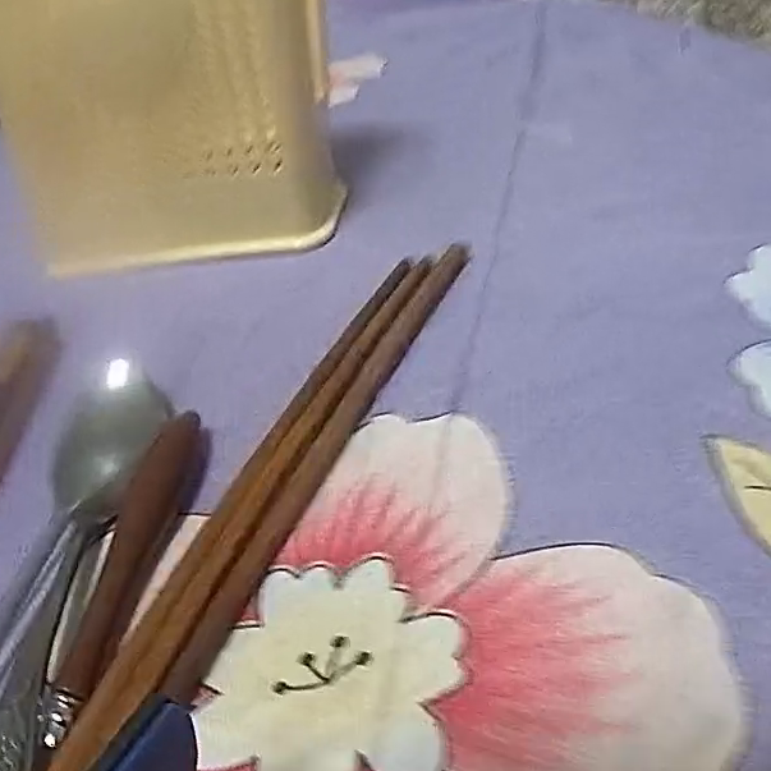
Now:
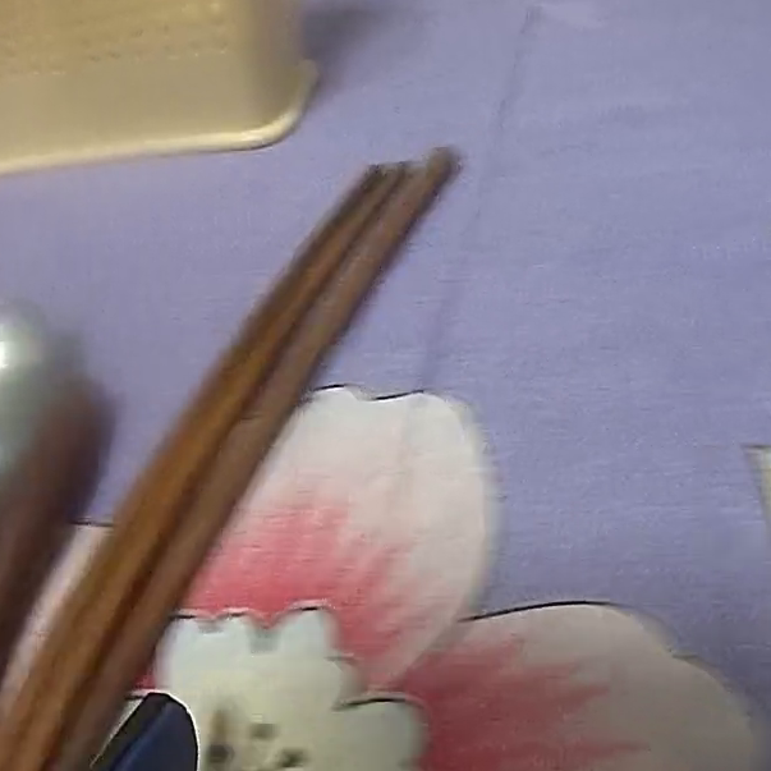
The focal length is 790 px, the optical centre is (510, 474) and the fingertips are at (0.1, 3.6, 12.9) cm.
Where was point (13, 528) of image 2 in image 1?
[132, 518]
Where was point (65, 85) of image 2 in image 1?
[146, 199]
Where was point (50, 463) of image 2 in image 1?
[160, 473]
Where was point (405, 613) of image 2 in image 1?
[446, 557]
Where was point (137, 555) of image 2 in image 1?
[235, 532]
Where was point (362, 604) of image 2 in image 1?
[413, 553]
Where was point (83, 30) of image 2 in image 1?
[163, 153]
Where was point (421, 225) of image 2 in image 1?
[444, 300]
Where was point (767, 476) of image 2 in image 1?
[718, 455]
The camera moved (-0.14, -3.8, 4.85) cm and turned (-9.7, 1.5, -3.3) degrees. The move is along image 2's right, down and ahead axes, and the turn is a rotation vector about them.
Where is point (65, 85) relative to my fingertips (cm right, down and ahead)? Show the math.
In image 1: (146, 199)
Lens distortion: too large to triangulate
Depth ≈ 20.0 cm
Right of the camera ≈ -14.2 cm
Down from the camera ≈ -12.5 cm
Offset = (right, down, depth) − fingertips = (-14.2, -12.5, 20.0) − (0.1, 3.6, 12.9) = (-14.3, -16.1, 7.1) cm
If I closed now, would that point be between the fingertips? no
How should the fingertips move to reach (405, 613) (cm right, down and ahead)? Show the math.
In image 1: (446, 557)
Lens distortion: small
Corrected for the turn = (446, 557) rotated by (9.7, -1.5, 3.3) degrees = (425, 419)
Parallax in y = 419 − 613 = -194 px
Pixels from centre = 419 − 474 = -55 px
Depth = (focal length × move down − pixels from centre × move ahead) / parallax = (790 × (-3.8) − (-55) × 4.85) / (-194) = (-3002 − (-266.75)) / (-194) = -2735.25 / (-194) = 14.1 cm
Right of the camera = (x − centre x) × depth / focal length = (405 − 510) × 14.1 / 790 = -1.9 cm
Down from the camera = (y − centre y) × depth / focal length = (613 − 474) × 14.1 / 790 = 2.5 cm
Offset = (right, down, depth) − fingertips = (-1.9, 2.5, 14.1) − (0.1, 3.6, 12.9) = (-2.0, -1.1, 1.2) cm
If I closed now, would that point be between the fingertips? maybe
